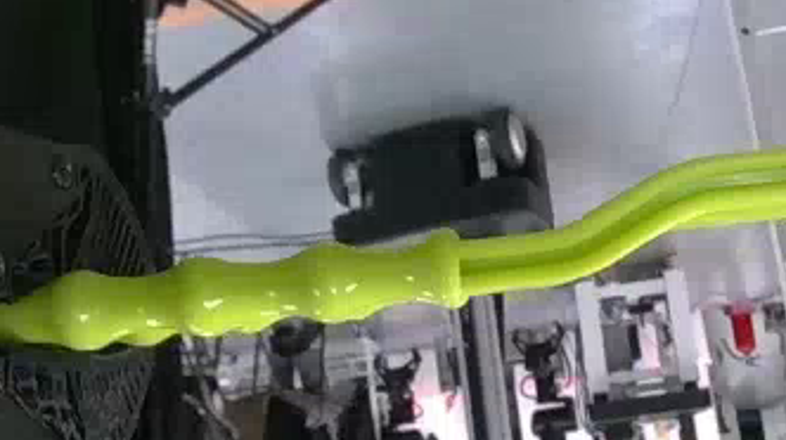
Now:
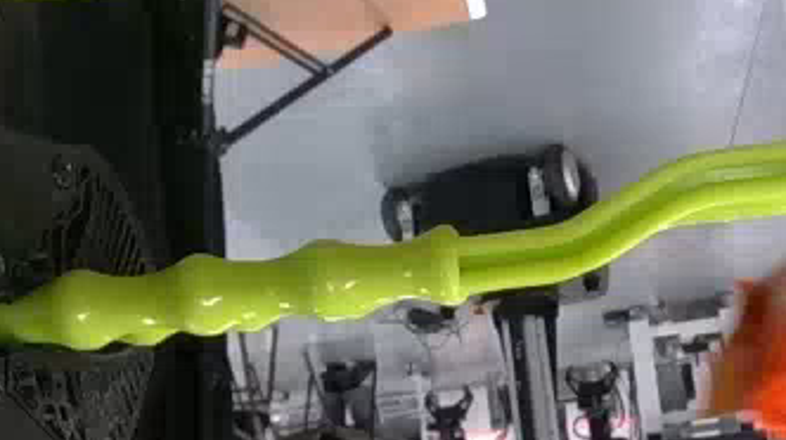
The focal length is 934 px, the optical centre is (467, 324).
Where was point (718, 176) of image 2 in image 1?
moved
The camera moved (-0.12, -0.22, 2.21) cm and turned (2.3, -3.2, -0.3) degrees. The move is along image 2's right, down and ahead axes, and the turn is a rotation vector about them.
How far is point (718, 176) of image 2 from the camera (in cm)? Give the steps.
In image 1: it moved, so can't triangulate
Depth by eye ≈ 17.7 cm
